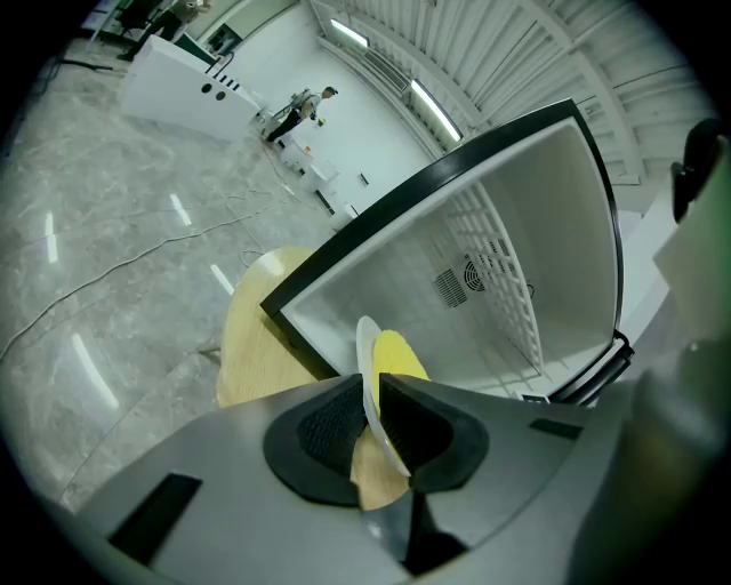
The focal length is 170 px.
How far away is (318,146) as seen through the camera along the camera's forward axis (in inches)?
113.53

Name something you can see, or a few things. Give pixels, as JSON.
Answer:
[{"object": "high ribbed ceiling", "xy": [480, 40]}, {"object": "person", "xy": [310, 106]}, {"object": "white equipment console", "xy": [184, 86]}]

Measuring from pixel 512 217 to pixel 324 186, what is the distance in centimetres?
379.2

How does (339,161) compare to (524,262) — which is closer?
(524,262)

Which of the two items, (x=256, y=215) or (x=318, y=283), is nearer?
(x=318, y=283)

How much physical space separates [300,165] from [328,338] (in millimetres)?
3825

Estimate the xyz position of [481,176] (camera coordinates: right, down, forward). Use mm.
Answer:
(103, -104, 122)

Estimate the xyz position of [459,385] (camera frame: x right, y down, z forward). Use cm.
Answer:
(21.2, 21.7, 34.1)

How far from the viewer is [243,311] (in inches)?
7.55

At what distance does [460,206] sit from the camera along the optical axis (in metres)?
0.218

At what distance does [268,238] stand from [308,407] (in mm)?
1668

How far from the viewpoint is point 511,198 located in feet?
0.856

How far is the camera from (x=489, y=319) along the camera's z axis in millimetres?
375

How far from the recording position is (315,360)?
0.693ft

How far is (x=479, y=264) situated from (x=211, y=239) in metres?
1.365

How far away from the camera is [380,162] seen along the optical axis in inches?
120.40

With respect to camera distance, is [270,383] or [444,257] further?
[444,257]

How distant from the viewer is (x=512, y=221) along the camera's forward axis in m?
0.288
